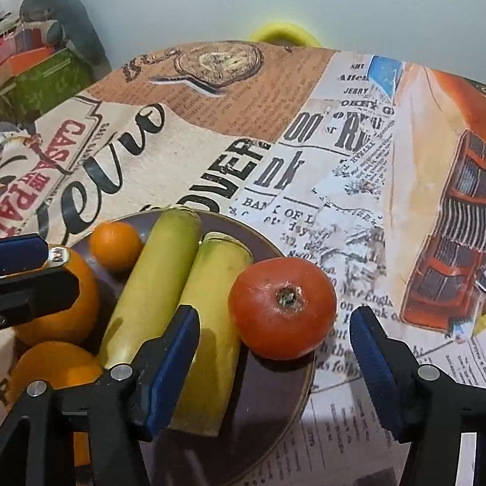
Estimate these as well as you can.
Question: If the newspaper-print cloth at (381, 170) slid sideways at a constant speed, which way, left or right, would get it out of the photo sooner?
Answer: right

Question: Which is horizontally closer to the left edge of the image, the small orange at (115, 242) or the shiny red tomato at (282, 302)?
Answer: the small orange

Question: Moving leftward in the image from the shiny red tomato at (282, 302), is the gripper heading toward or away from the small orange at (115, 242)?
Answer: toward

